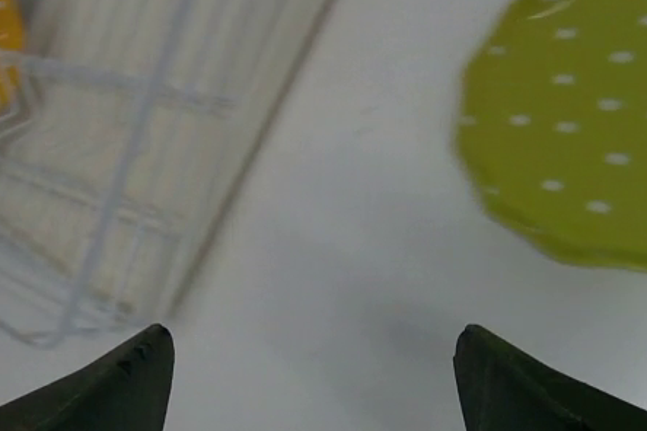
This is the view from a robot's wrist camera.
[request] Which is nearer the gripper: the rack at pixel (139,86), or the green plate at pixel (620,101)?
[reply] green plate
